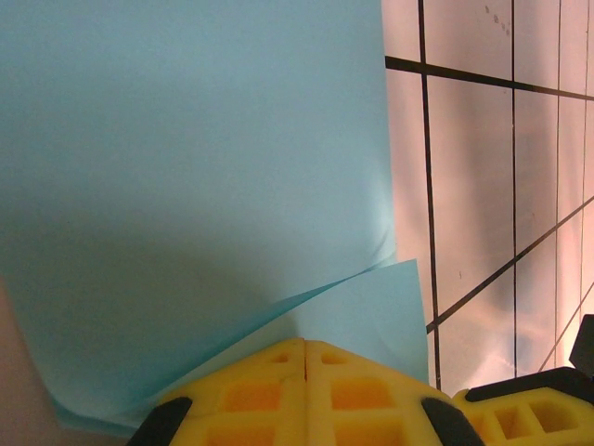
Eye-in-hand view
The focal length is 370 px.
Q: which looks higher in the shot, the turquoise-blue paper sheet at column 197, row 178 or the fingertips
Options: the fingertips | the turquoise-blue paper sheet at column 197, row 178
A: the turquoise-blue paper sheet at column 197, row 178
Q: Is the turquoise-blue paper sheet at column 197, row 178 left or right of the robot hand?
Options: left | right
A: left
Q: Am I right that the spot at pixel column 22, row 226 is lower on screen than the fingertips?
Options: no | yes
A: no
